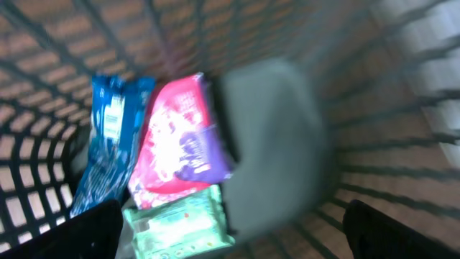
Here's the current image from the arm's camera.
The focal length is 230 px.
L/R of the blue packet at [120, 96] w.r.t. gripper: left
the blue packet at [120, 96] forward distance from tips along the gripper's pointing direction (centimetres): 15.5
